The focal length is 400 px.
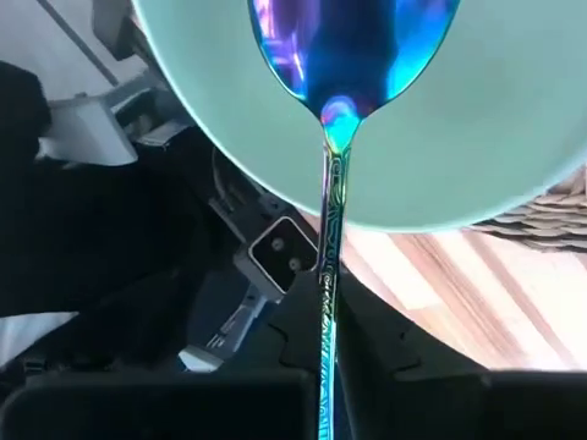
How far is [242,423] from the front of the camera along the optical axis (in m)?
0.035

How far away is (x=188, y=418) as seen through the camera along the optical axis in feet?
0.114

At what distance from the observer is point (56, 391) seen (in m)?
0.034

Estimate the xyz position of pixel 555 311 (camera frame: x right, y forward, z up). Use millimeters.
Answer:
(133, 200, -46)

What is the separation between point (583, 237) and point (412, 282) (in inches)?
4.12

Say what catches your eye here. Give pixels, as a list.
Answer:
- bowl (509, 135)

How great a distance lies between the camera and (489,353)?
251 millimetres

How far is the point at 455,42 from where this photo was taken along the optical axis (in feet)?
0.476

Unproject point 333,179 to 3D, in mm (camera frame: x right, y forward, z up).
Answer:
(9, 93, 10)

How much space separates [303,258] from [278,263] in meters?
0.018

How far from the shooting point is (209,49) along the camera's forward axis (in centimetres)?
15.9

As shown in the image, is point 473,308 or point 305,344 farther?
point 473,308

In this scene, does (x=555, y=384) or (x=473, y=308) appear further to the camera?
(x=473, y=308)

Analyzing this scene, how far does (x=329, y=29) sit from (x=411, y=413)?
73 mm

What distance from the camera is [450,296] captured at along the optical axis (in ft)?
0.785

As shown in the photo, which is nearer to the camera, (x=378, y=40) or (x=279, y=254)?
(x=378, y=40)

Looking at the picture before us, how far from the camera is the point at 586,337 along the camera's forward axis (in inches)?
7.88

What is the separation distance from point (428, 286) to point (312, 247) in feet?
0.252
